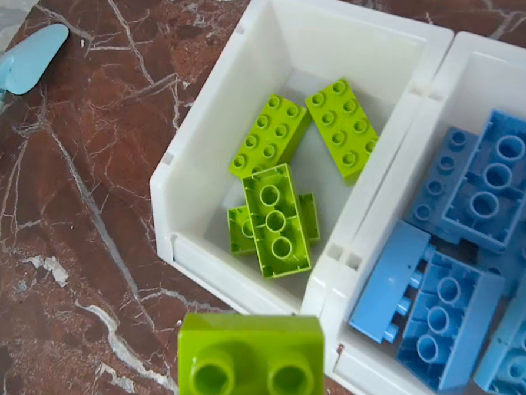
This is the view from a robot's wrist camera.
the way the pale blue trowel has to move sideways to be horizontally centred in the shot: right.
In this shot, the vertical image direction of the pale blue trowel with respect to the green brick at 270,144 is up.
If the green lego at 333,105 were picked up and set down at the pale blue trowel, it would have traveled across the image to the left.
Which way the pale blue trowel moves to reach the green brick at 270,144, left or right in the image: right.
